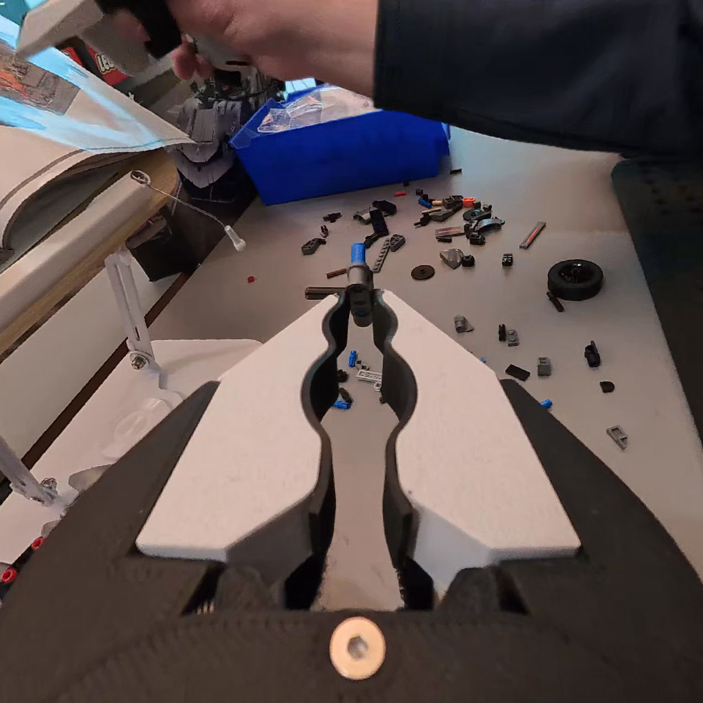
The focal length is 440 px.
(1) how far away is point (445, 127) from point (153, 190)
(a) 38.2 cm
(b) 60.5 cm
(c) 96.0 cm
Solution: a
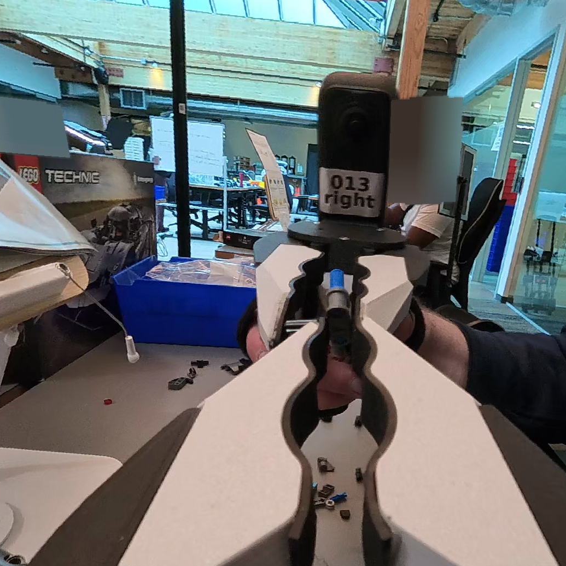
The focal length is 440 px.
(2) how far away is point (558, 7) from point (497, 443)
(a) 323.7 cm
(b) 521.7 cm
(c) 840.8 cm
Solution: b
